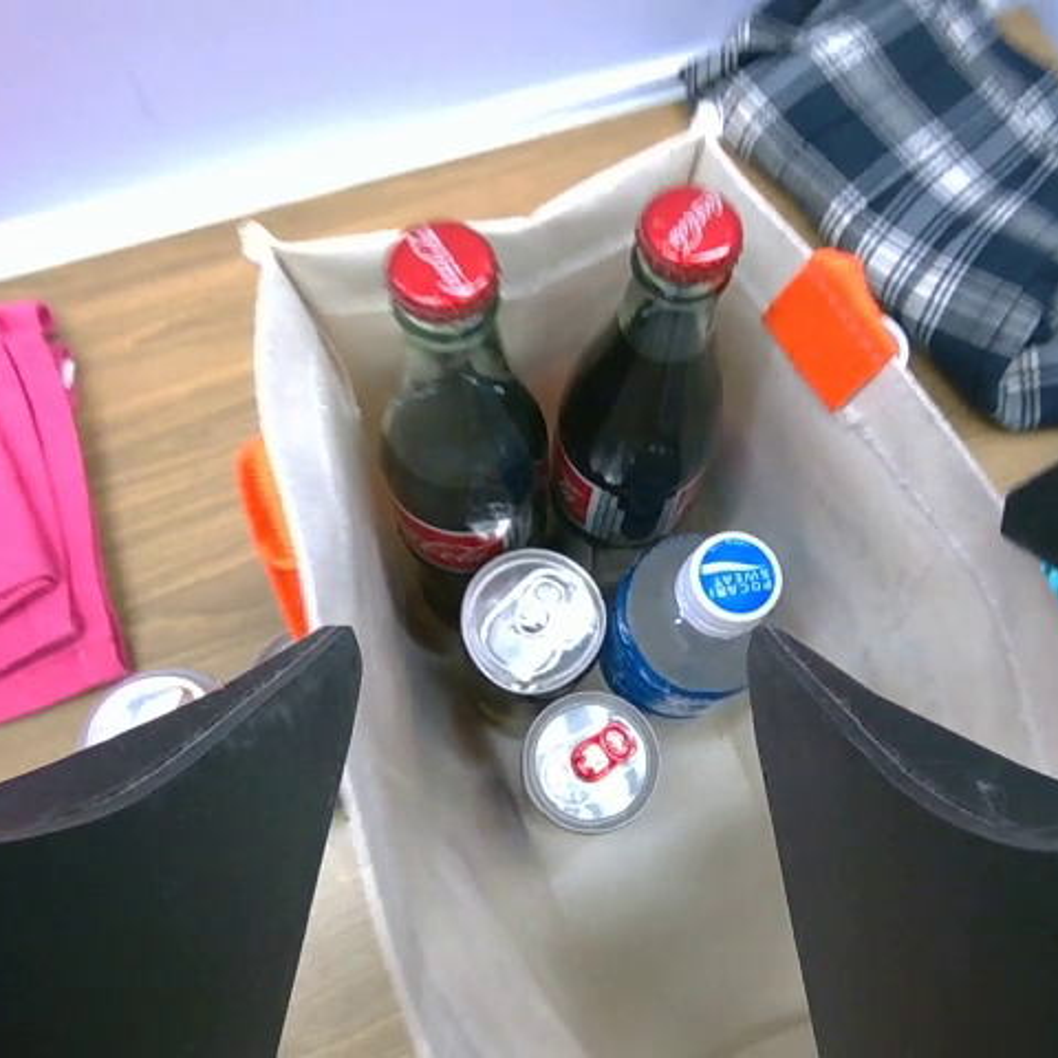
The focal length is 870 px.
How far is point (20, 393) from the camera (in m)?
0.47
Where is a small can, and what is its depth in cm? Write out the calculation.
Pixel: (589, 748)
Edges: (590, 693), (590, 832)
Span in the image = 832 - 693 = 139 px
Real span ≈ 5.0 cm
Depth = focal length * real span / span in the image = 870 * 5.0 / 139 = 31.3 cm
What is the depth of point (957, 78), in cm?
57.2
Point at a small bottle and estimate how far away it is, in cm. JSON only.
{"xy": [697, 594], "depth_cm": 26.9}
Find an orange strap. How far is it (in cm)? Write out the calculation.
Pixel: (825, 318)
Edges: (798, 275), (873, 375)
Span in the image = sqrt((873 - 798)^2 + (375 - 275)^2) = 125 px
Real span ≈ 3.7 cm
Depth = focal length * real span / span in the image = 870 * 3.7 / 125 = 25.8 cm
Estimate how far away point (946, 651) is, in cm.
27.0
